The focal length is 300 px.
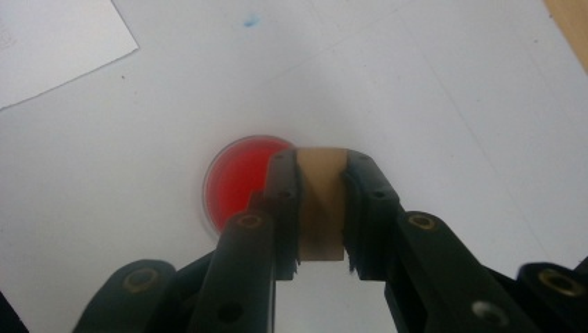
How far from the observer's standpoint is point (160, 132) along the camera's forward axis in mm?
208

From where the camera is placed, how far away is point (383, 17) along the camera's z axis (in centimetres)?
25.5

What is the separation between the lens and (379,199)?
0.250 ft

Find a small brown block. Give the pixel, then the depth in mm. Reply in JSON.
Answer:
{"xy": [319, 208], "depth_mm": 96}

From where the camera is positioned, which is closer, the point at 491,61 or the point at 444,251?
the point at 444,251

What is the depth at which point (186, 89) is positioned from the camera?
214mm

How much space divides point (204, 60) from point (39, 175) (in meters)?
0.131

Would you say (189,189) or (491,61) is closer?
(189,189)

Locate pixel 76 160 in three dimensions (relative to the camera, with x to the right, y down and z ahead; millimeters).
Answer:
(-141, -4, 195)

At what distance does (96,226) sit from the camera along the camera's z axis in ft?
0.636

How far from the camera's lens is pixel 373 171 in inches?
3.59

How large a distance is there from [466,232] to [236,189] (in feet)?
0.647

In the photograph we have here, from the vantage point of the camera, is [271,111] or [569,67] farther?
[569,67]

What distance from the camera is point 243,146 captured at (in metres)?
0.206

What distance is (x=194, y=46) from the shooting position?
0.218 metres

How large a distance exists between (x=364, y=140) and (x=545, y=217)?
191mm

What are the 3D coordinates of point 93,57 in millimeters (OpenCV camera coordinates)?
(-135, -73, 202)

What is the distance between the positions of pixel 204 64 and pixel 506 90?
0.269 metres
